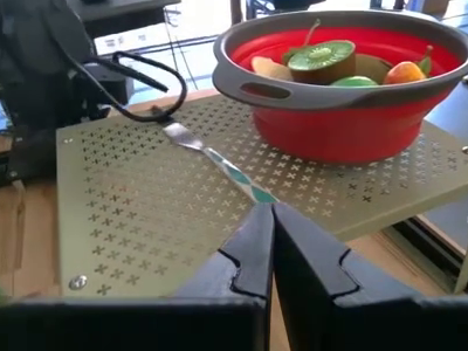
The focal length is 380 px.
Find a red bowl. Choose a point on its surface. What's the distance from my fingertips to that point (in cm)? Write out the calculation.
Where the fingertips would meet: at (276, 215), depth ≈ 10.9 cm
Red bowl: at (330, 123), depth ≈ 24.6 cm
Forward = object depth - fingertip depth = 24.6 - 10.9 = 13.7 cm
Right of the fingertips ≈ 4.8 cm
Down from the fingertips ≈ -3.6 cm
Distance = √(forward² + right² + down²) = √(13.7² + 4.8² + (-3.6)²) = 15.0 cm
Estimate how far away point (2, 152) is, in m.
0.594
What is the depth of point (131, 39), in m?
3.521
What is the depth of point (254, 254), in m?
0.072
